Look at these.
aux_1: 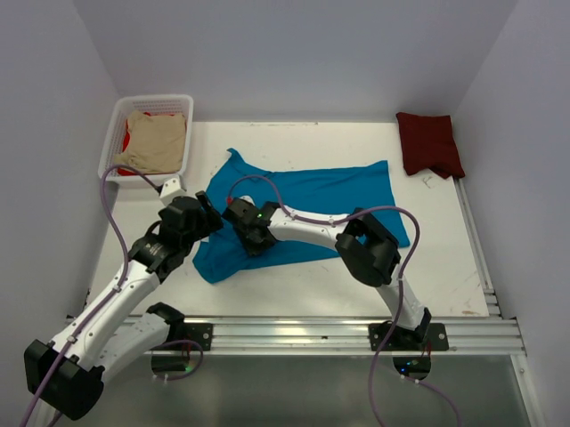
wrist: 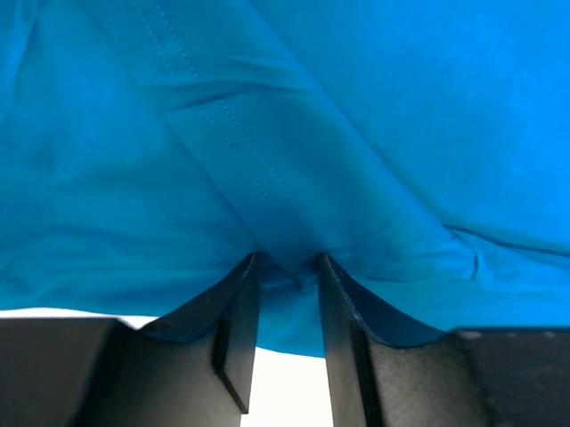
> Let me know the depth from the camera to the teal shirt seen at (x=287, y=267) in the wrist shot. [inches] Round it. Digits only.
6
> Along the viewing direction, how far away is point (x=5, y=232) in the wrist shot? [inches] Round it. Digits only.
6
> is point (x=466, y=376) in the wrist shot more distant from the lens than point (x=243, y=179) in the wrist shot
nope
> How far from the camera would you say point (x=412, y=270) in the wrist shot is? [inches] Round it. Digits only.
6
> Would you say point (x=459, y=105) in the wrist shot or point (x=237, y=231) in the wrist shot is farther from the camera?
point (x=237, y=231) in the wrist shot
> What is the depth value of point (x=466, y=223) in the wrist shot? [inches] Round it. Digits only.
5
